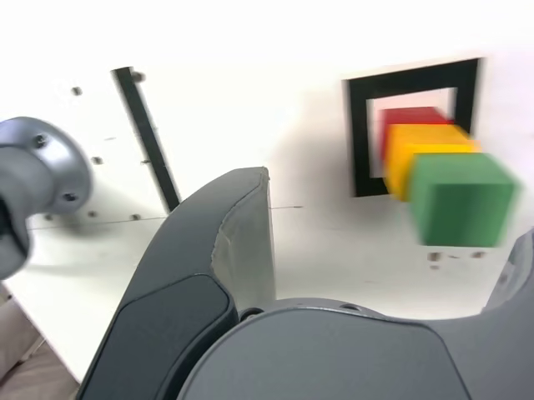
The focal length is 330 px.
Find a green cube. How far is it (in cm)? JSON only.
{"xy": [460, 192], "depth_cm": 16.2}
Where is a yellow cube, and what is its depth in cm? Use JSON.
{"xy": [410, 141], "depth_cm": 20.0}
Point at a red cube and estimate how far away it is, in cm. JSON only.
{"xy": [429, 116], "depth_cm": 23.7}
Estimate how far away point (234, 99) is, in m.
0.27
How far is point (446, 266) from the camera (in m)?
0.33
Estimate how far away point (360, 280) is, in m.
0.35
